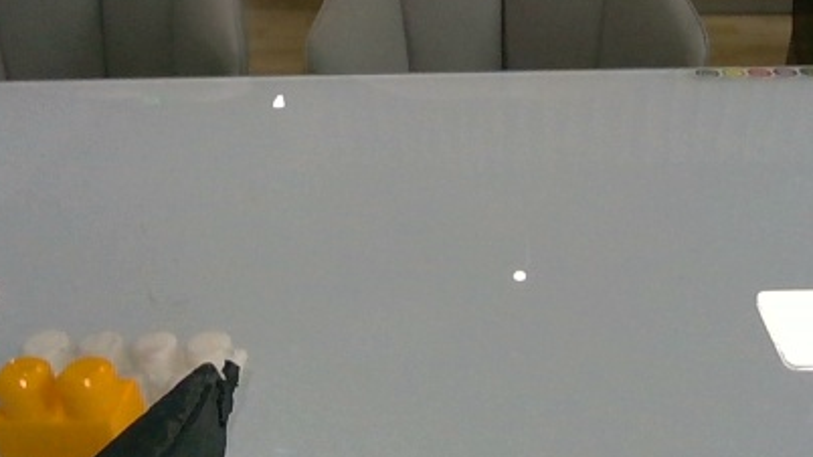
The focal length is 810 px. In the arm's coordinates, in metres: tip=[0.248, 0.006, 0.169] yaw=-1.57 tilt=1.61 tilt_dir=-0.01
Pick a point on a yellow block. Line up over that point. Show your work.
Yellow block: at (57, 411)
Where the gripper would land: below the image
Error right in the image ≈ -0.203 m
Error up in the image ≈ 0.207 m
Image right, in the arm's axes = (cos(yaw), sin(yaw)) = (cos(-1.57), sin(-1.57)) = (0.001, -1.000)
Image up, in the arm's axes = (-sin(yaw), cos(yaw)) = (1.000, 0.001)
Move = error right * image right + error up * image up = -0.203 * (0.001, -1.000) + 0.207 * (1.000, 0.001) = (0.207, 0.203) m
Target = tip + move = (0.248, 0.006) + (0.207, 0.203) = (0.455, 0.209) m
Distance to move = sqrt(0.207^2 + 0.203^2) = 0.290 m
Lined up to begin with (within 0.02 m)? 0.290 >= 0.02, so no
